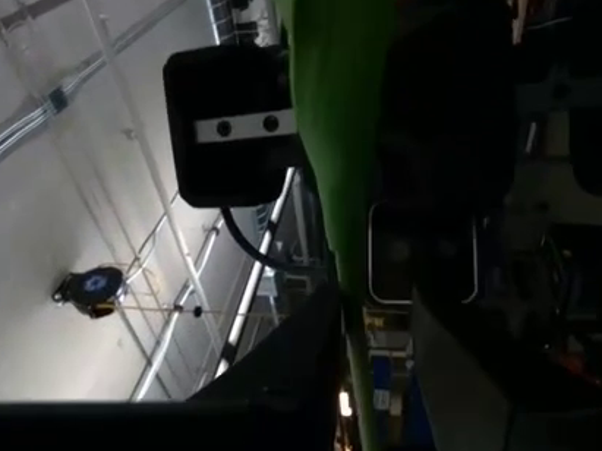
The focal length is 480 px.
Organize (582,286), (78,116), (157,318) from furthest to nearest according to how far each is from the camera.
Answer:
(157,318) → (78,116) → (582,286)

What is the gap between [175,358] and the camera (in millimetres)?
3969

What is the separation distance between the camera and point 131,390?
140.60 inches

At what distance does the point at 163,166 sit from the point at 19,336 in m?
1.614

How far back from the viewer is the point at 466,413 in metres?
0.074

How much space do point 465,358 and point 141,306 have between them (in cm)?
373.3

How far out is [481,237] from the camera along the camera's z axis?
183mm

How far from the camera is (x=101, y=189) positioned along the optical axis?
10.534ft

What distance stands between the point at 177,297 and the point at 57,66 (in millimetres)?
2007

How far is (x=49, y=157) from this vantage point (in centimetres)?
278.4

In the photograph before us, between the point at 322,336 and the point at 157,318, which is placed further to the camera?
the point at 157,318

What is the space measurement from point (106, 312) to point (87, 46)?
5.373ft

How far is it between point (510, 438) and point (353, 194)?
0.052 m

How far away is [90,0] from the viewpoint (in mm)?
2623

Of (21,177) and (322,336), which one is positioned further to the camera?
(21,177)

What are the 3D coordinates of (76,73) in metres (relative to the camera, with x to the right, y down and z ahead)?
(-1.333, -0.910, 2.942)

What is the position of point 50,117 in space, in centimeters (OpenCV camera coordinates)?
(-138.9, -60.3, 275.6)

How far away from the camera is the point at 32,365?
8.982 ft

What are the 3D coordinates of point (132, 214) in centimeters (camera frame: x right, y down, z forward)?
(-120.1, -8.0, 352.5)

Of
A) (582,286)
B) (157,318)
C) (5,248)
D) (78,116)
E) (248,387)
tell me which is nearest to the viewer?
(248,387)

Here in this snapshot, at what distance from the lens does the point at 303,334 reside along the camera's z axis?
0.076 m

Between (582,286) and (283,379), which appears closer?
(283,379)

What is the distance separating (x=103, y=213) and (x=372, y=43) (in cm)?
340.9
